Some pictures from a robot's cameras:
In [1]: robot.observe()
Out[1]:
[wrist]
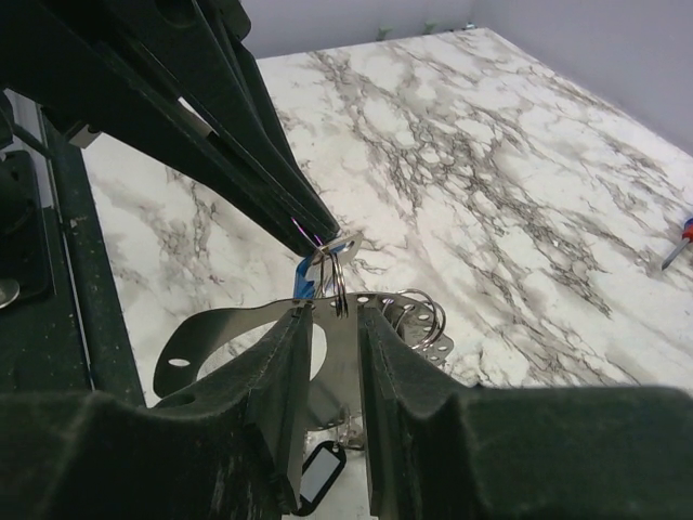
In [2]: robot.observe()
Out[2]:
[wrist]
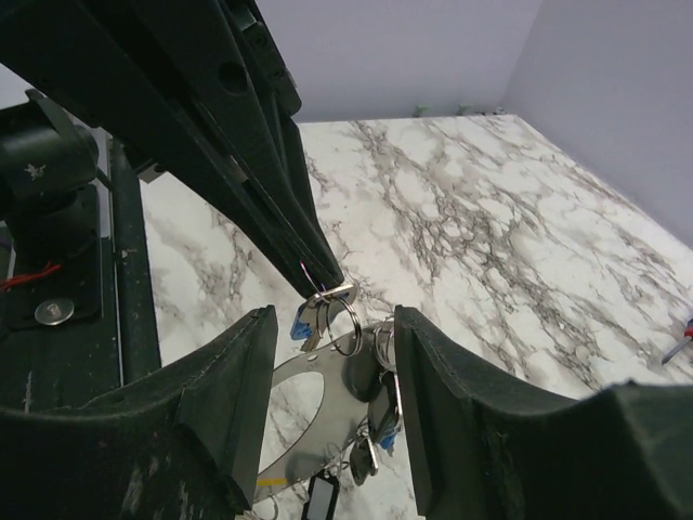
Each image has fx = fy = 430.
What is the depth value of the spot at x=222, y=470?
The camera is 8.9 centimeters from the spot at x=222, y=470.
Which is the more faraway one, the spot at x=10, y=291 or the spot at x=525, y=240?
Probably the spot at x=525, y=240.
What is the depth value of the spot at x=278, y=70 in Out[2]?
I'd say 16.6 centimeters.
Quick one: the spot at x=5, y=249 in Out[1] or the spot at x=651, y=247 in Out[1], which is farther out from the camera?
I'd go with the spot at x=651, y=247 in Out[1].
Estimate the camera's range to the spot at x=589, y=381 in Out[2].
Depth: 41.3 centimeters.
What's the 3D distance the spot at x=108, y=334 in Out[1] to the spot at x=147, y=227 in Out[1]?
About 11.1 centimeters apart.
